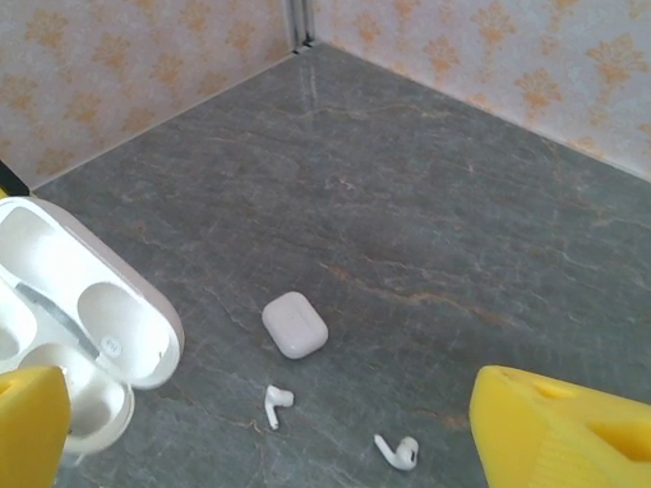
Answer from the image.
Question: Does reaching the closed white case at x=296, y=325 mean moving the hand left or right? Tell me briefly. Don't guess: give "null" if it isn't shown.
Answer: Right, no doubt.

